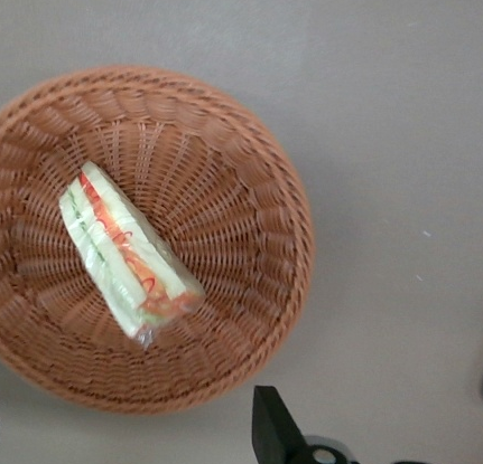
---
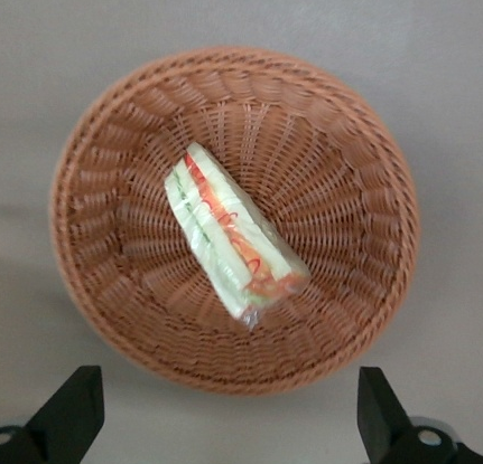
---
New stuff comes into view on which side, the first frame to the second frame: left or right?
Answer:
left
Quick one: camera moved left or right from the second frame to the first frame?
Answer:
right
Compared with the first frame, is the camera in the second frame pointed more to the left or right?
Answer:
left
